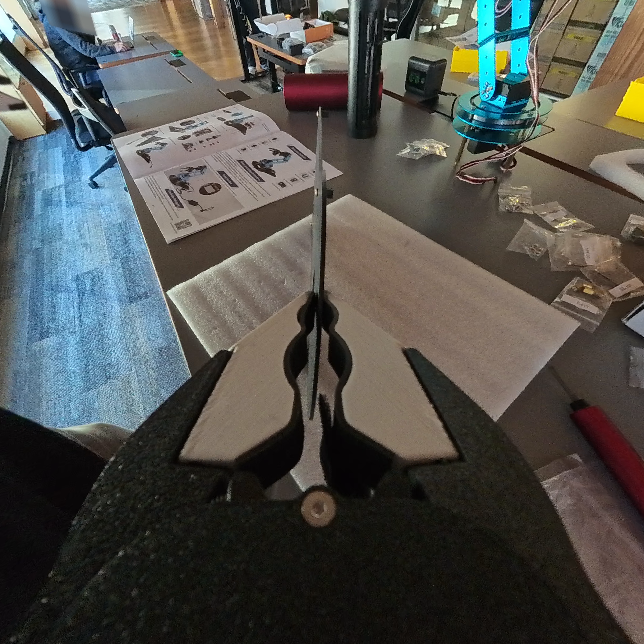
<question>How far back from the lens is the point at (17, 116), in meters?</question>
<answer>3.337</answer>
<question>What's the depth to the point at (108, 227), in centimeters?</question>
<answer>231.3</answer>
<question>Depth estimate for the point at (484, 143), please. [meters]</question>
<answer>0.434</answer>
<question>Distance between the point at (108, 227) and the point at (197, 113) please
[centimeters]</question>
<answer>132.1</answer>
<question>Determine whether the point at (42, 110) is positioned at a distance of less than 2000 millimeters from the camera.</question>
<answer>no</answer>
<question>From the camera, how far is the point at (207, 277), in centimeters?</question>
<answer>33.6</answer>
